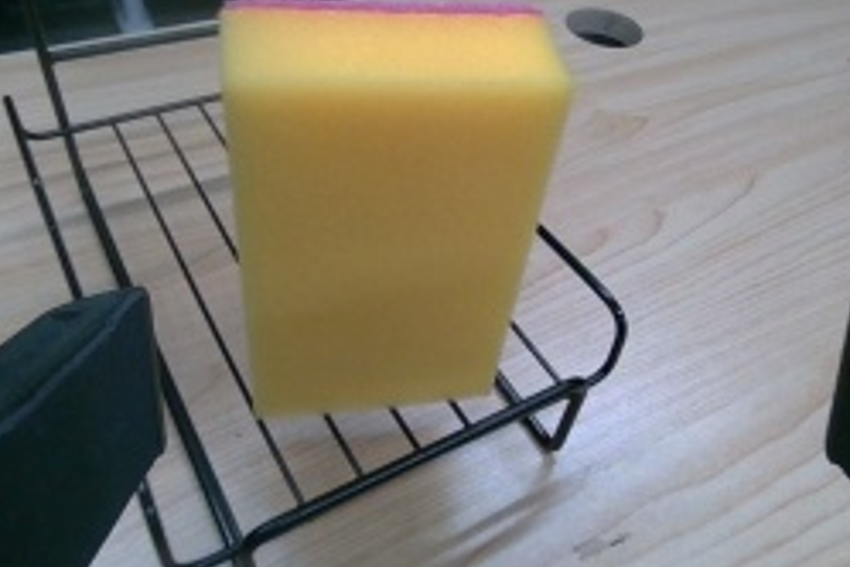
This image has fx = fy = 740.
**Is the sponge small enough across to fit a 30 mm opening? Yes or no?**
No

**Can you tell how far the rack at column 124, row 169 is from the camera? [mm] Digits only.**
327

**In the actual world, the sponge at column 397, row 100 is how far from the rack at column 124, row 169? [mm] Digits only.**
221

